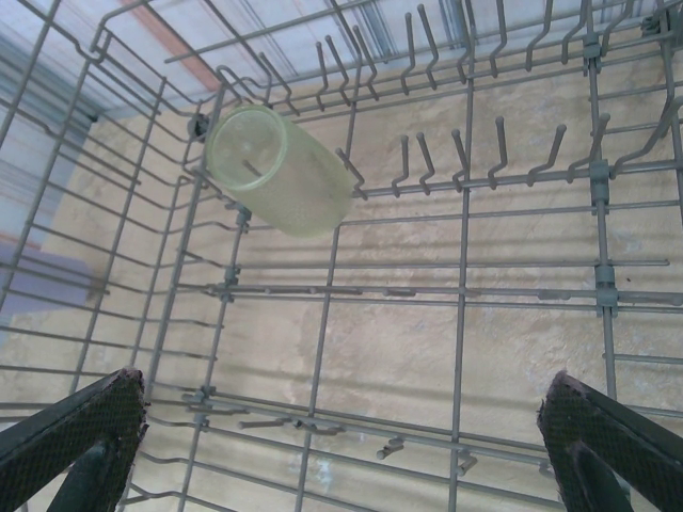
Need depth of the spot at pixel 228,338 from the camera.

42.1 centimeters

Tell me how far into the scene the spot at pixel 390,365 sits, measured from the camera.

34.1 centimeters

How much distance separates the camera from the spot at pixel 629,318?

28.1 centimeters

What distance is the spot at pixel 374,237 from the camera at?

38.7 centimeters

